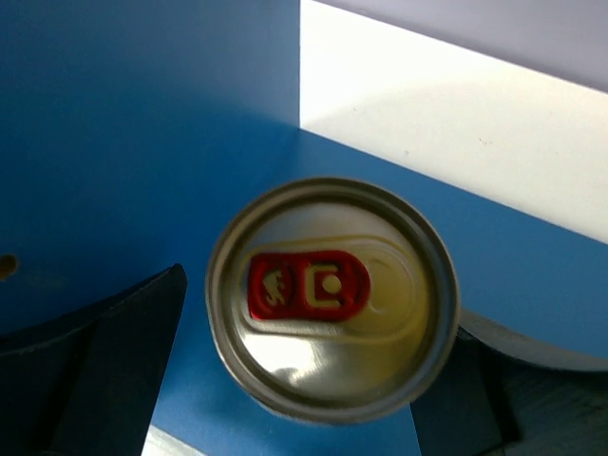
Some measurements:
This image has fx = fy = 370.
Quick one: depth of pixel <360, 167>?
10 inches
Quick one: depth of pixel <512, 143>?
11 inches
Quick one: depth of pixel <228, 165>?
7 inches
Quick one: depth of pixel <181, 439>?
7 inches
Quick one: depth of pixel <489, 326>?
4 inches
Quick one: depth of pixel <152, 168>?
5 inches
